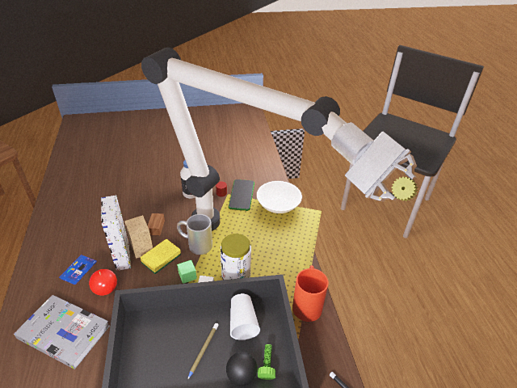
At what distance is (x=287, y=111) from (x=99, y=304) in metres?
0.66

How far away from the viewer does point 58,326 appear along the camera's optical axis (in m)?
0.97

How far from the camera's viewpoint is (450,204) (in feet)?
8.27

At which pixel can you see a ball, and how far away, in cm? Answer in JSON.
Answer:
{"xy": [241, 369], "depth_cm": 85.7}

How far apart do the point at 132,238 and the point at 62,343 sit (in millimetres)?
293

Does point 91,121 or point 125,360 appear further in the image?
point 91,121

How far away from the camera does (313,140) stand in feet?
9.83

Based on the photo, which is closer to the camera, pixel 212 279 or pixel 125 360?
pixel 125 360

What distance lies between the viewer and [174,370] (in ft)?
3.00

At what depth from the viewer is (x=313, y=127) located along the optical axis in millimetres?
921

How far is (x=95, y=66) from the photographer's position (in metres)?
3.49

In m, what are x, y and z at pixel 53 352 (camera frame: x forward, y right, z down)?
(0.921, -0.451, 0.348)

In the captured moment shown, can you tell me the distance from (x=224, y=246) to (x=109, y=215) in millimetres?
289

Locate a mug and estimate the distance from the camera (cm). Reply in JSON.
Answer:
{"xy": [308, 301], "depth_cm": 96.5}

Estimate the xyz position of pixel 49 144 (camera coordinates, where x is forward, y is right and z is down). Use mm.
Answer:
(2869, -1433, -341)

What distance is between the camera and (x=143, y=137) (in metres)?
1.60

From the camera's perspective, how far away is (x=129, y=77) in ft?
12.00

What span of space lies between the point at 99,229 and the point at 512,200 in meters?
2.42

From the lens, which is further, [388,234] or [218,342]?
[388,234]
